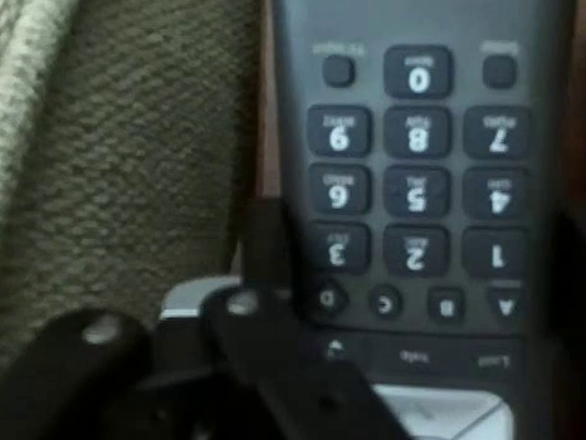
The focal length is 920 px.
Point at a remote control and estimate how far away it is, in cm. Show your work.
Location: (420, 179)
Edge pixels: (282, 192), (559, 186)
Size in the image = sqrt((559 - 282)**2 + (192 - 186)**2) = 277 px
Actual size ~ 4.6 cm
Distance from the camera = focal length * actual size / size in the image = 920 * 4.6 / 277 = 15.3 cm
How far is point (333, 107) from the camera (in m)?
0.155
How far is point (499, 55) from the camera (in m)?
0.149
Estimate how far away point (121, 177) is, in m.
0.173
